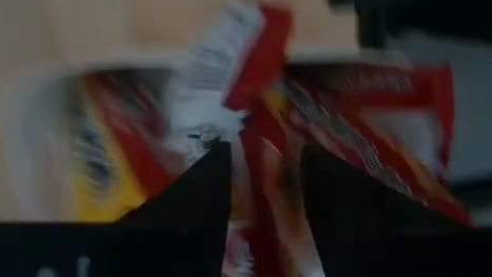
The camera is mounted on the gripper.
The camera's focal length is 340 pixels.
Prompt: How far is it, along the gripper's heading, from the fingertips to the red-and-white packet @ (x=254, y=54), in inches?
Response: 1.9 in

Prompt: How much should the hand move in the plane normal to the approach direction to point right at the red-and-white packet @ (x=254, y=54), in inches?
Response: 0.2 in left, then 0.9 in up

